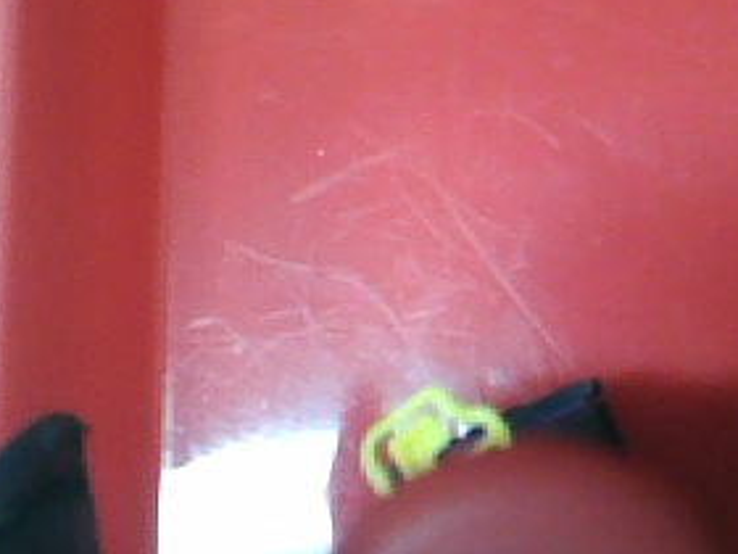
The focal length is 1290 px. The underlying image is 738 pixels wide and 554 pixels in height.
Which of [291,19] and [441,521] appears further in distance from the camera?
[291,19]

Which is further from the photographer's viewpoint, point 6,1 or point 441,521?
point 6,1

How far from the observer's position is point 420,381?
0.193 meters

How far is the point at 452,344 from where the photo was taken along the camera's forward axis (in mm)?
193

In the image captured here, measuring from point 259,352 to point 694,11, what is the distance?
0.084 metres

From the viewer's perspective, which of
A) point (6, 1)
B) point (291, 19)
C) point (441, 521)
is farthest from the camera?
point (291, 19)

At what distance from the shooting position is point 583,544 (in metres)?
0.108

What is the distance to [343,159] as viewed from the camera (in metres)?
0.200

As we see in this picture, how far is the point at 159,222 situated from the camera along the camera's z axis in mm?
204

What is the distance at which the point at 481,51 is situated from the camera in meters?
0.198

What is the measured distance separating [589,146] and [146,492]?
0.274ft

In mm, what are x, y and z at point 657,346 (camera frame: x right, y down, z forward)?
(42, 10, 189)

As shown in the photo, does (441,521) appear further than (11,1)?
No

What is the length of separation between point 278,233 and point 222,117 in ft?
0.069

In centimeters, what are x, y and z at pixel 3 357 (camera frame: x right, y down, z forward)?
(-4.9, 1.0, 17.8)

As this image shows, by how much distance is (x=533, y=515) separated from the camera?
0.109 meters

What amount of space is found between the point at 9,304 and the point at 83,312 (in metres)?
0.014

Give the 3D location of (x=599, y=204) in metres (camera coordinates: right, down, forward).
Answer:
(0.035, -0.011, 0.192)

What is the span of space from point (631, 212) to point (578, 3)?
0.110 feet

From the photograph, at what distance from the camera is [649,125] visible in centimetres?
19.2

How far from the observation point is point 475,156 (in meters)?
0.196

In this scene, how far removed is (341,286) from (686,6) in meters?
0.068

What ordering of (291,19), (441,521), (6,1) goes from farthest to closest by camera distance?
(291,19), (6,1), (441,521)
